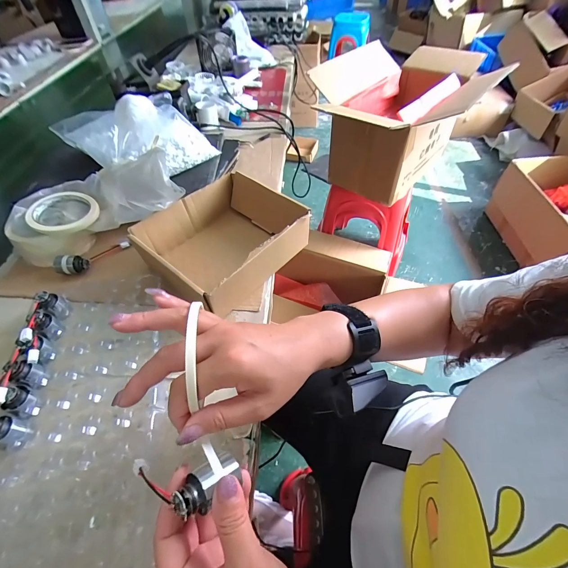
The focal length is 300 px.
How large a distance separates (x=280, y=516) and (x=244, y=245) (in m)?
0.62

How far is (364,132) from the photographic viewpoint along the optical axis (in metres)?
0.85

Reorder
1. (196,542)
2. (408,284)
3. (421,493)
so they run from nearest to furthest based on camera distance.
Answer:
1. (196,542)
2. (421,493)
3. (408,284)

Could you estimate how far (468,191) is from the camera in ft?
5.54

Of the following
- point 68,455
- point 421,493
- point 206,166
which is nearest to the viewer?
point 421,493

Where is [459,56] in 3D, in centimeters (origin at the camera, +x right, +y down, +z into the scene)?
(56.2, -73.1, 96.0)

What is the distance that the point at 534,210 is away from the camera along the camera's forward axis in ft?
4.62

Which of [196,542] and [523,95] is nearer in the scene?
[196,542]

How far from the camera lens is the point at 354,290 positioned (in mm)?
1091

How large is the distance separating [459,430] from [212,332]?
193 mm

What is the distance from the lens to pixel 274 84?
945 mm

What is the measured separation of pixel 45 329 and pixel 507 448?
49.0cm

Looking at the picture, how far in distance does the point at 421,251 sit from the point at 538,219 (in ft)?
1.86

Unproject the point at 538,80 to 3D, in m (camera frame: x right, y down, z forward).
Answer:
(1.488, -1.188, 1.748)

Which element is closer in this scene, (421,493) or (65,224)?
(421,493)

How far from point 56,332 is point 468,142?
2462 mm

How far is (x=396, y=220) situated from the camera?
1.09 m

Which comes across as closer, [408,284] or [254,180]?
[254,180]

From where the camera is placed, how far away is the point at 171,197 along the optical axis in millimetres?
439

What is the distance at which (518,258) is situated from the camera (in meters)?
1.42

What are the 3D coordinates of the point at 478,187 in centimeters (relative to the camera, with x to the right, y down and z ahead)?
(109.8, -54.8, 169.3)

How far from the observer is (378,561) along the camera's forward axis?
0.29m

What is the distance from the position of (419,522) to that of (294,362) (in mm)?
188
